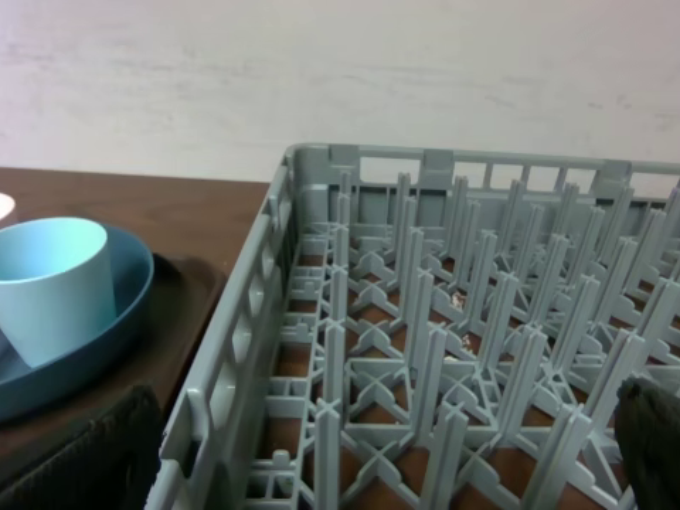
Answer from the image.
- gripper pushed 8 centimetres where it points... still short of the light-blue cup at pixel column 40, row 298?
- Yes.
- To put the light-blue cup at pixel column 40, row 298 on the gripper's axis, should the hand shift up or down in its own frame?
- You'd move down.
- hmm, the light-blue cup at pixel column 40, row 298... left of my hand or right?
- Pretty sure it's left.
